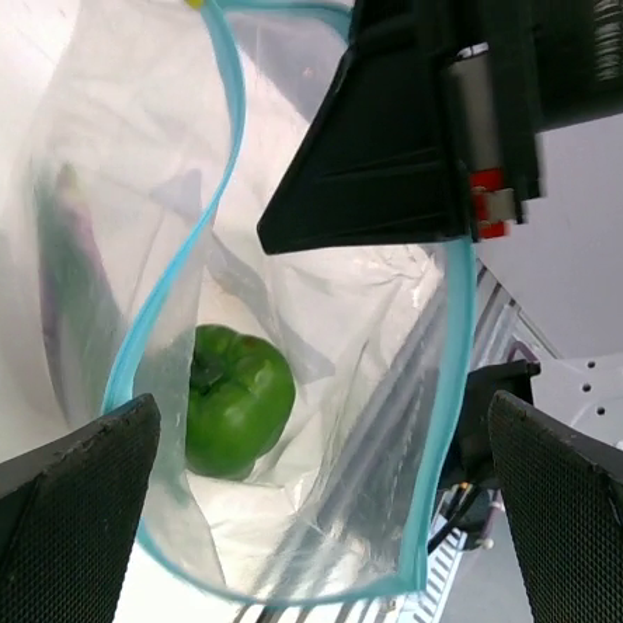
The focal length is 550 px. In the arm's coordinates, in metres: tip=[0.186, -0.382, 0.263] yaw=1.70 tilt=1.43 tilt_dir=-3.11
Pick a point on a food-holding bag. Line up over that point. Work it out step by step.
Food-holding bag: pixel (282, 525)
Going straight down, the gripper lands at: (87, 528)
Gap right in the image ≈ 0.137 m
Gap up in the image ≈ 0.016 m
Image right, in the arm's axes = (cos(yaw), sin(yaw)) = (cos(1.70), sin(1.70)) = (-0.129, 0.992)
Image up, in the arm's axes = (-sin(yaw), cos(yaw)) = (-0.992, -0.129)
Move = gap right × image right + gap up × image up = 0.137 × (-0.129, 0.992) + 0.016 × (-0.992, -0.129) = (-0.034, 0.134) m
Target = tip + move = (0.186, -0.382) + (-0.034, 0.134) = (0.152, -0.248) m
Length of the move = √((-0.034)² + 0.134²) = 0.138 m
Lined up already (within 0.02 m)? 0.138 ≥ 0.02, so no
